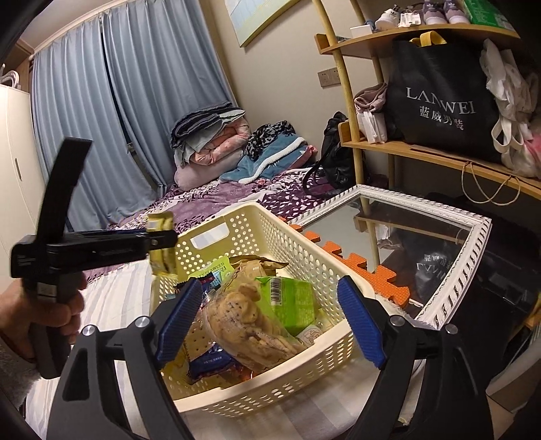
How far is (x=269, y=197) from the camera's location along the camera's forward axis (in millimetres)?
888

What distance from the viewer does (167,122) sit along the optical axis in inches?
58.11

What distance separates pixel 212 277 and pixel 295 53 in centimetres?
119.5

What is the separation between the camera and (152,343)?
6.2 cm

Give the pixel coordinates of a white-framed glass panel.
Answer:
[439,237]

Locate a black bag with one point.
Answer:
(439, 101)

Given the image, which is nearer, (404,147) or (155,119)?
(404,147)

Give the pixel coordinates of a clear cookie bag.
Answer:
[246, 321]

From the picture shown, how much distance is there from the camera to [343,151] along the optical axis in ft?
2.304

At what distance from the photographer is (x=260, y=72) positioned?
3.945ft

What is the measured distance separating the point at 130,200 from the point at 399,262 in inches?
68.93

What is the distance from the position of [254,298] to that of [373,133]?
21.57 inches

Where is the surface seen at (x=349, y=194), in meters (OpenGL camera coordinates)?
(0.222, 0.081, -0.552)

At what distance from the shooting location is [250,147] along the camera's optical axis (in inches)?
48.86

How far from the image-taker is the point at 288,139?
1216mm

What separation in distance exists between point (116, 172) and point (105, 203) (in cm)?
27.1

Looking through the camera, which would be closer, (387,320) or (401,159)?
(387,320)

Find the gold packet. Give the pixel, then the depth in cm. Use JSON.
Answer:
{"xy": [163, 260], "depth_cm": 20.8}

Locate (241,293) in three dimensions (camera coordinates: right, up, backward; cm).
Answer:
(-2.3, -5.7, -16.0)

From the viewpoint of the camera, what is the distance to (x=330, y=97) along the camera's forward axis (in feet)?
2.831

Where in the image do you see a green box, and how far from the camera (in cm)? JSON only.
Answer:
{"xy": [287, 298], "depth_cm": 20.9}

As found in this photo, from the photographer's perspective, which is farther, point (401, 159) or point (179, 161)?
point (179, 161)
